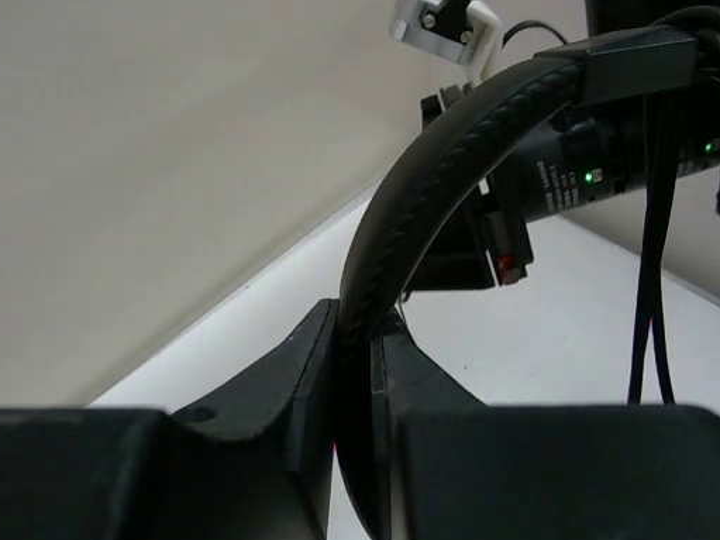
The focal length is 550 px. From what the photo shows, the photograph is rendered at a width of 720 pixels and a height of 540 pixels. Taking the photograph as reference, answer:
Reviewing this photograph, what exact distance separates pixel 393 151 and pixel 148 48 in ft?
1.61

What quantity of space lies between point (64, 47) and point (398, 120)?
540 mm

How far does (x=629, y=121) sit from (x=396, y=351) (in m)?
0.22

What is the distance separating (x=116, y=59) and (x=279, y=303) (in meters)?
0.39

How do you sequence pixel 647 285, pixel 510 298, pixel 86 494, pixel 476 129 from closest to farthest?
pixel 86 494 < pixel 476 129 < pixel 647 285 < pixel 510 298

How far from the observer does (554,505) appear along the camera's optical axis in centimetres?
3.1

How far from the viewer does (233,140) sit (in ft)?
2.31

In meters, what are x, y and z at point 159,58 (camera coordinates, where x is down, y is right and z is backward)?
(-0.222, -0.210, -0.579)

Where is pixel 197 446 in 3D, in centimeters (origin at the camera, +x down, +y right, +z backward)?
(1.3, -1.2, -4.1)

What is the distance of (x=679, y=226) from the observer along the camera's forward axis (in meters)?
0.74

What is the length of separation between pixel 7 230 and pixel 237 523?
2.028ft

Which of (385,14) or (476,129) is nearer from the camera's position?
(476,129)

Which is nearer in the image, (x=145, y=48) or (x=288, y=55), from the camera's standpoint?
(x=145, y=48)

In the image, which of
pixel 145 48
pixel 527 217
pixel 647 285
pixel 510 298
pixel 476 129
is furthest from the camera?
pixel 510 298

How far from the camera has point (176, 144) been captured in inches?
25.54

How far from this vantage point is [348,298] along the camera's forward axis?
116mm

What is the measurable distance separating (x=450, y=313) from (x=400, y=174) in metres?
0.67

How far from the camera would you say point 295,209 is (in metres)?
0.86

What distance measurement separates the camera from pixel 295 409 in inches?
3.05

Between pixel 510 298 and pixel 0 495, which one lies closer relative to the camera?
pixel 0 495

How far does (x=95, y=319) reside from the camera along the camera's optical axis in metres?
0.70

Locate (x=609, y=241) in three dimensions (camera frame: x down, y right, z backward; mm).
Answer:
(-44, 388, -835)

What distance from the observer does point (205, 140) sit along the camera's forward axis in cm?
67.2
